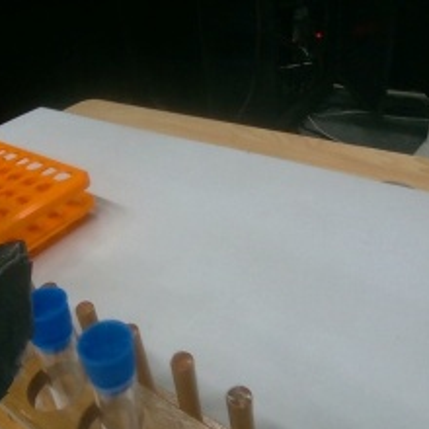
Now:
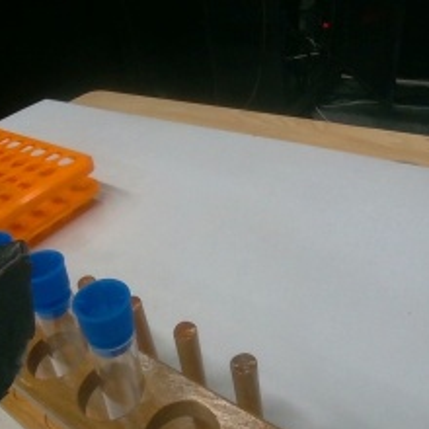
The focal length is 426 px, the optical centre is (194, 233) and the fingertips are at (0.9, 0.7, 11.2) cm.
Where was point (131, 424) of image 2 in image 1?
out of view
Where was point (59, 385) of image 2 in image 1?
[59, 418]
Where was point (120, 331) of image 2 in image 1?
[122, 373]
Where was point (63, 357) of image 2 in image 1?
[62, 387]
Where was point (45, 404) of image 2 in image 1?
out of view
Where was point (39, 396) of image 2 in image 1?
out of view
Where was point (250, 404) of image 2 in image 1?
out of view
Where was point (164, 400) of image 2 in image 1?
out of view
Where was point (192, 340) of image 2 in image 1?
[188, 371]
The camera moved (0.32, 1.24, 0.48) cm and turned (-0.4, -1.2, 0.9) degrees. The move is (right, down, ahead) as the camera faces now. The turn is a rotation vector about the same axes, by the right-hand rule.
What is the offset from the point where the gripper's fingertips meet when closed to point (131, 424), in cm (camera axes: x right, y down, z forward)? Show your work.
In image 1: out of view, so can't triangulate
Depth ≈ 13.1 cm
Right of the camera = (x − centre x) × depth / focal length = (131 − 194) × 13.1 / 426 = -1.9 cm
Down from the camera = (y − centre y) × depth / focal length = (424 − 233) × 13.1 / 426 = 5.9 cm
From the fingertips = (right, down, depth) − fingertips = (-1.9, 5.9, 13.1) − (0.9, 0.7, 11.2) = (-2.8, 5.2, 1.9) cm
Between the fingers? no
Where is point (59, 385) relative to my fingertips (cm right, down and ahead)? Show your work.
In image 1: (59, 418)
Lens distortion: small
Corrected for the turn = (59, 418) rotated by (0.4, 1.2, -0.9) degrees = (72, 415)
Parallax in y = 415 − 385 = 30 px
Pixels from centre = 415 − 233 = 182 px
Depth = (focal length × move down − pixels from centre × move ahead) / parallax = (426 × 1.24 − 182 × 0.48) / 30 = (528.24 − 87.36) / 30 = 440.88 / 30 = 14.7 cm
Right of the camera = (x − centre x) × depth / focal length = (59 − 194) × 14.7 / 426 = -4.7 cm
Down from the camera = (y − centre y) × depth / focal length = (385 − 233) × 14.7 / 426 = 5.2 cm
From the fingertips = (right, down, depth) − fingertips = (-4.7, 5.2, 14.7) − (0.9, 0.7, 11.2) = (-5.6, 4.5, 3.5) cm
Between the fingers? no
